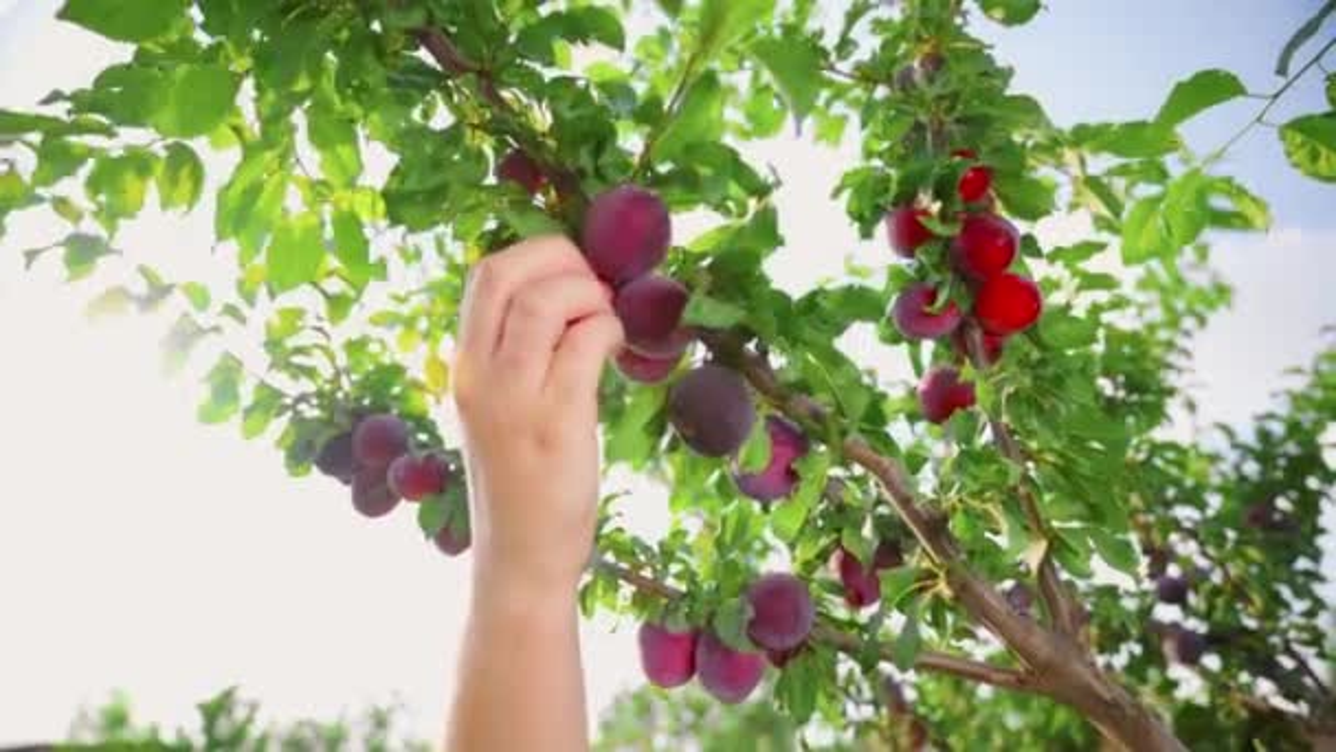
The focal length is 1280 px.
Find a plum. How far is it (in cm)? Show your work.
Location: (627, 234)
Edge pixels: (607, 280), (644, 190)
Apparent span = √((644 - 607)² + (280 - 190)²) = 97 px
Real span ≈ 3.4 cm
Depth = focal length × real span / apparent span = 1280 × 3.4 / 97 = 44.9 cm
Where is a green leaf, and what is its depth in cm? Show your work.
Location: (1128, 139)
Edge pixels: (1073, 135), (1178, 141)
Apparent span = √((1178 - 1073)² + (141 - 135)²) = 105 px
Real span ≈ 4.3 cm
Depth = focal length × real span / apparent span = 1280 × 4.3 / 105 = 52.4 cm
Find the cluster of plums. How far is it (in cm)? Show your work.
Location: (976, 273)
Edge pixels: (948, 418), (972, 152)
Apparent span = √((972 - 948)² + (418 - 152)²) = 267 px
Real span ≈ 12.5 cm
Depth = focal length × real span / apparent span = 1280 × 12.5 / 267 = 59.9 cm
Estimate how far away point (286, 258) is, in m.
0.582
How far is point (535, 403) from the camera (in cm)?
36.4
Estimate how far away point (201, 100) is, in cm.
48.9
